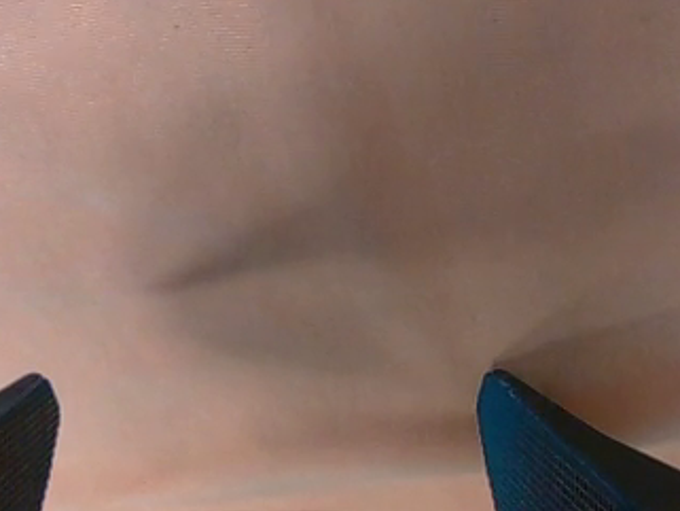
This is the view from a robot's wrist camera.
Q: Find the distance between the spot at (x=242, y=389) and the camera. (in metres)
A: 0.169 m
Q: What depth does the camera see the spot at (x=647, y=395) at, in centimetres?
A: 14.1 cm
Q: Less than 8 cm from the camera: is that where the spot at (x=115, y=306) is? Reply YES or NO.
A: NO
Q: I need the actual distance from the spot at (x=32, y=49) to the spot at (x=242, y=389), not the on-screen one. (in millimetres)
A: 76 mm
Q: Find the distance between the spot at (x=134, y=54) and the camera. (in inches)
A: 5.2 in
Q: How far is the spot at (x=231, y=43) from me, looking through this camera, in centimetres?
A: 12.7 cm
